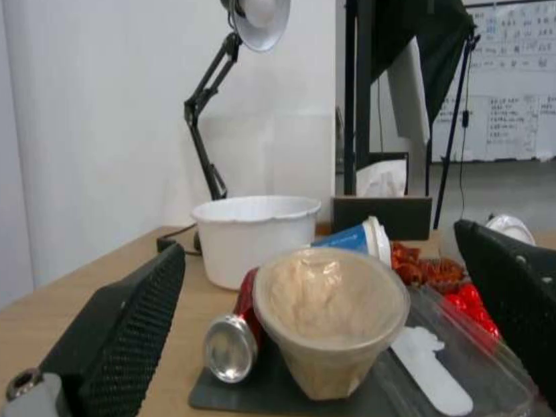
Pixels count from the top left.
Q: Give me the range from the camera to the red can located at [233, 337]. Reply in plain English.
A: The scene depth at the red can located at [233, 337] is 0.29 meters.
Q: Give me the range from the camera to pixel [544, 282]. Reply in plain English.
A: The scene depth at pixel [544, 282] is 0.08 meters.
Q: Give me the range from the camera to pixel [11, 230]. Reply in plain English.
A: The scene depth at pixel [11, 230] is 0.91 meters.
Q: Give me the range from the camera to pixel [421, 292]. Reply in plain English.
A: The scene depth at pixel [421, 292] is 0.42 meters.
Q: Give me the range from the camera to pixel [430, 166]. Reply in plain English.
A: The scene depth at pixel [430, 166] is 2.56 meters.
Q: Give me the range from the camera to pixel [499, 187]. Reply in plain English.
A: The scene depth at pixel [499, 187] is 2.71 meters.
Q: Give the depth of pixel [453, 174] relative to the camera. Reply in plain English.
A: As far as I can tell, pixel [453, 174] is 2.74 meters from the camera.
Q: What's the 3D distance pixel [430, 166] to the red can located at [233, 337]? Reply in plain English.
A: The direct distance between pixel [430, 166] and the red can located at [233, 337] works out to 2.62 meters.
